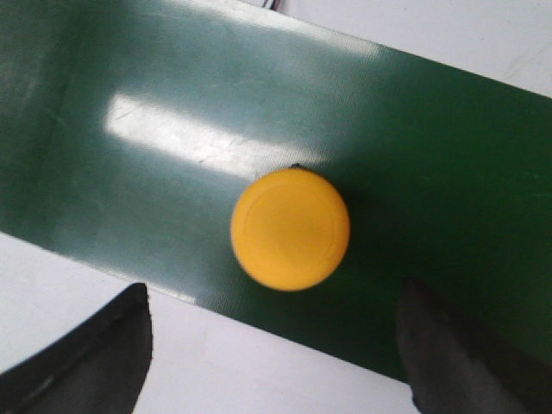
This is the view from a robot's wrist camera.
Q: Give the distance from the end effector fingertips to the yellow button near (290, 219). (Unit: centimeters) No need to be exact.
A: about 4 cm
